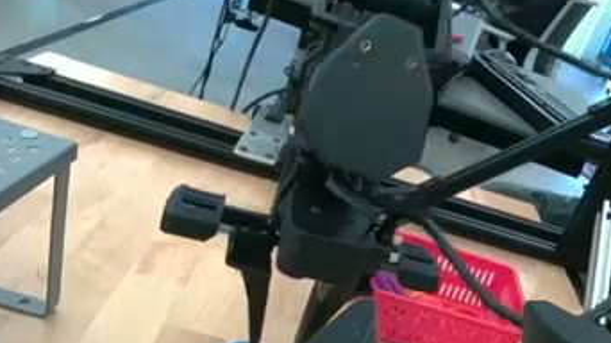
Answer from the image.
Give me the range from the camera to the table at (x=145, y=320).
449 mm

From where the camera is, is the spot at pixel (x=79, y=47) the more distant one compared to the spot at pixel (x=133, y=311)? (Y/N)
Y

Taking depth into account, what's the distance between the spot at pixel (x=347, y=13) and the table at (x=145, y=320)?
272 mm

From where this photo was taken, how far away is the spot at pixel (x=16, y=43)?
3043 mm

Depth check: which is nearer the camera, the spot at pixel (x=379, y=127) or the spot at pixel (x=347, y=13)?
The spot at pixel (x=379, y=127)

From where the camera sits, does the spot at pixel (x=368, y=75) lie nearer than the spot at pixel (x=242, y=231)? (Y/N)
Y

How distant is the spot at pixel (x=379, y=127) from the spot at pixel (x=79, y=47)?
3121 mm

